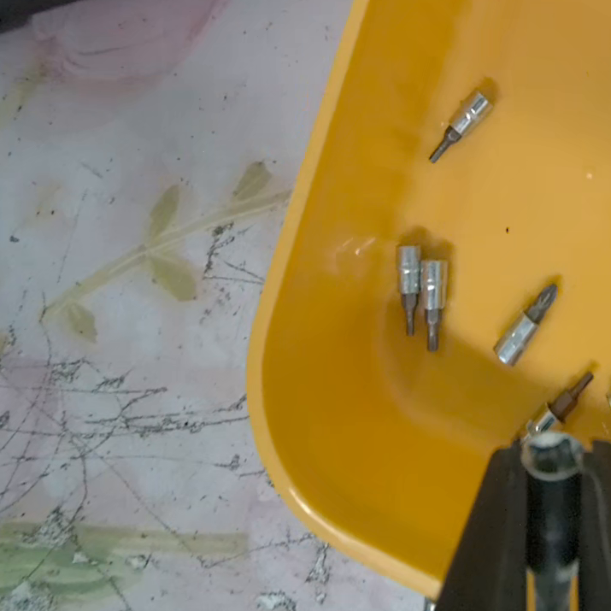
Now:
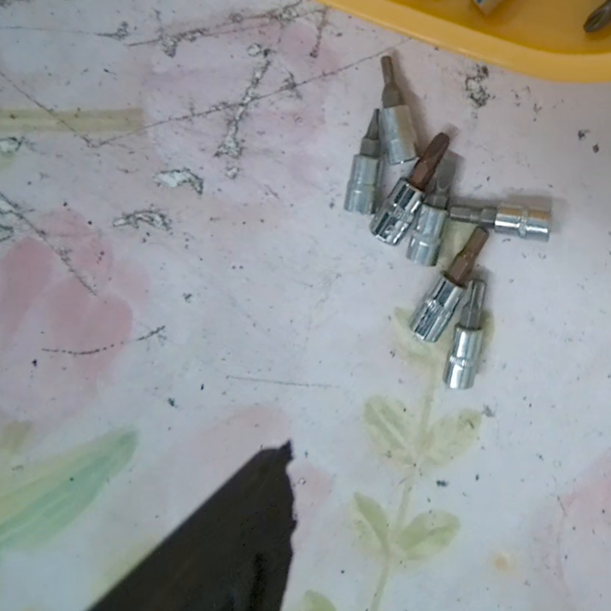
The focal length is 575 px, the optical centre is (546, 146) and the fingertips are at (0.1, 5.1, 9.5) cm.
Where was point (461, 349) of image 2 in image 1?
out of view
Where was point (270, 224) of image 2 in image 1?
out of view
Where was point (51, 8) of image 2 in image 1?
[180, 441]
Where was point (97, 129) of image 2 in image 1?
[210, 551]
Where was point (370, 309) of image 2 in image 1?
out of view
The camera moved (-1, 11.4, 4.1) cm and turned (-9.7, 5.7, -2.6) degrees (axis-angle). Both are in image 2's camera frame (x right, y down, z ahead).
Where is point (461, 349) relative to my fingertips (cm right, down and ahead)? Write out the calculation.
In image 1: out of view, so can't triangulate
Estimated depth ≈ 19.0 cm
Right of the camera ≈ -2.8 cm
Down from the camera ≈ 6.3 cm
From the fingertips = (right, down, depth) - fingertips = (-2.8, 6.3, 19.0) - (0.1, 5.1, 9.5) = (-2.9, 1.2, 9.5) cm
Between the fingers? no
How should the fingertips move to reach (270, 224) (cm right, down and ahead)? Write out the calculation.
In image 1: out of view, so can't triangulate
Estimated depth ≈ 20.2 cm
Right of the camera ≈ -9.7 cm
Down from the camera ≈ 2.5 cm
From the fingertips = (right, down, depth) - fingertips = (-9.7, 2.5, 20.2) - (0.1, 5.1, 9.5) = (-9.8, -2.6, 10.7) cm
Between the fingers? no
